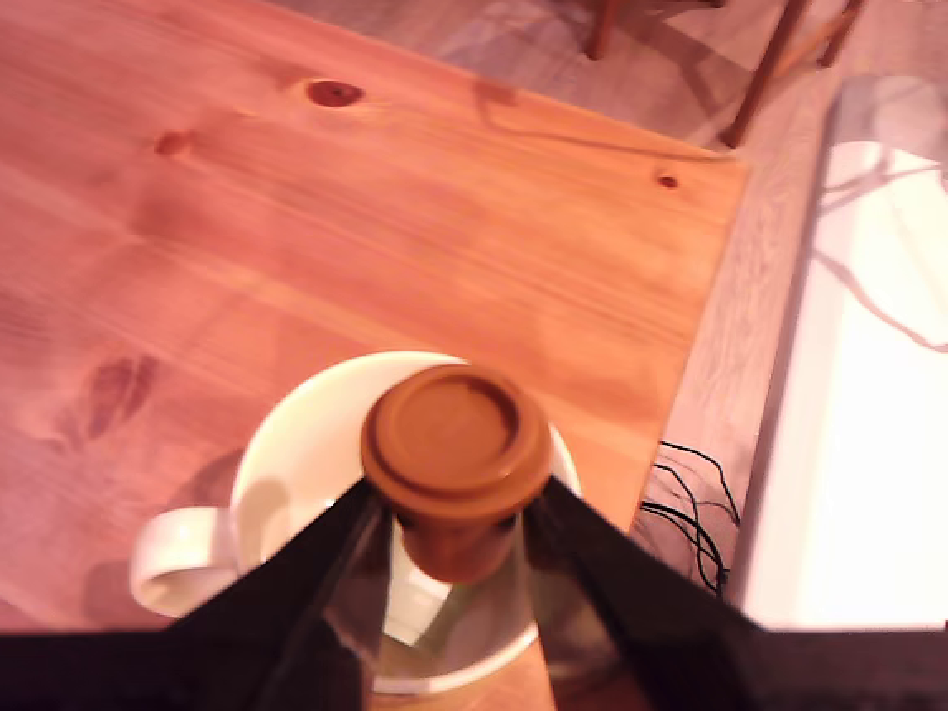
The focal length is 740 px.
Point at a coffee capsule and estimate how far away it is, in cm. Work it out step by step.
Pixel: (454, 473)
Opposite edges: (393, 508), (546, 423)
Apparent size = √((546 - 393)² + (508 - 423)²) = 175 px
Physical size ≈ 2.6 cm
Distance = focal length · physical size / apparent size = 740 · 2.6 / 175 = 11.0 cm
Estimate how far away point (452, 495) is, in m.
0.106
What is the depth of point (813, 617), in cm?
23.1
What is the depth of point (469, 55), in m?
1.573
